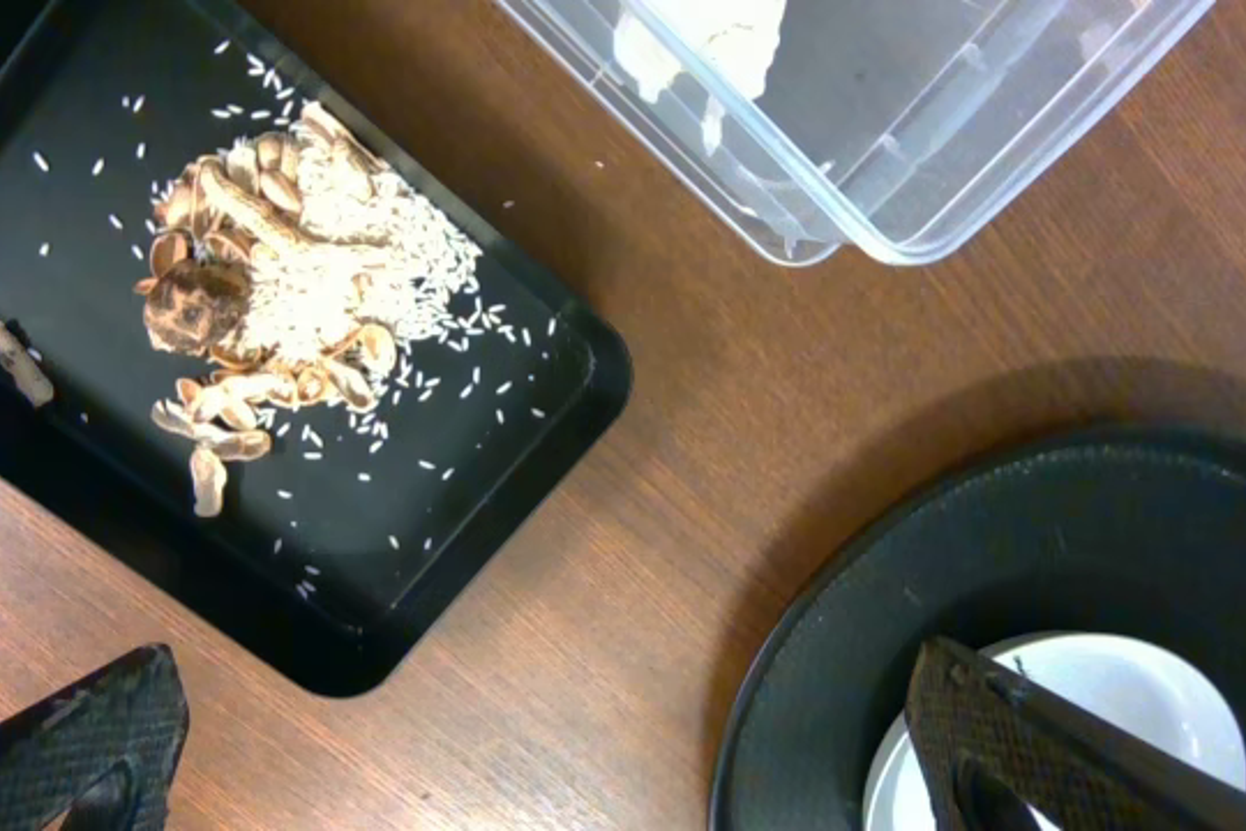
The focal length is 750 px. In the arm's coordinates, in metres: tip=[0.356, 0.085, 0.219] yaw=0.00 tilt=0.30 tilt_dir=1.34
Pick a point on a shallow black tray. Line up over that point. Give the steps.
Shallow black tray: pixel (1, 139)
Where the gripper would land: (514, 405)
Error right in the image ≈ -0.198 m
Error up in the image ≈ 0.104 m
Image right, in the arm's axes = (cos(yaw), sin(yaw)) = (cos(0.00), sin(0.00)) = (1.000, 0.000)
Image up, in the arm's axes = (-sin(yaw), cos(yaw)) = (0.000, 1.000)
Move = error right × image right + error up × image up = -0.198 × (1.000, 0.000) + 0.104 × (0.000, 1.000) = (-0.198, 0.104) m
New position = tip + move = (0.356, 0.085) + (-0.198, 0.104) = (0.158, 0.189) m
Distance to move = √((-0.198)² + 0.104²) = 0.224 m
Lined up to begin with (within 0.02 m)? 0.224 ≥ 0.02, so no
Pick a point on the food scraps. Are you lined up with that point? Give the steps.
Food scraps: pixel (287, 266)
Where the gripper would land: (514, 405)
Error right in the image ≈ -0.090 m
Error up in the image ≈ 0.057 m
Image right, in the arm's axes = (cos(yaw), sin(yaw)) = (cos(0.00), sin(0.00)) = (1.000, 0.000)
Image up, in the arm's axes = (-sin(yaw), cos(yaw)) = (0.000, 1.000)
Move = error right × image right + error up × image up = -0.090 × (1.000, 0.000) + 0.057 × (0.000, 1.000) = (-0.090, 0.057) m
New position = tip + move = (0.356, 0.085) + (-0.090, 0.057) = (0.266, 0.142) m
Distance to move = √((-0.090)² + 0.057²) = 0.107 m
Lined up (within 0.02 m)? 0.107 ≥ 0.02, so no
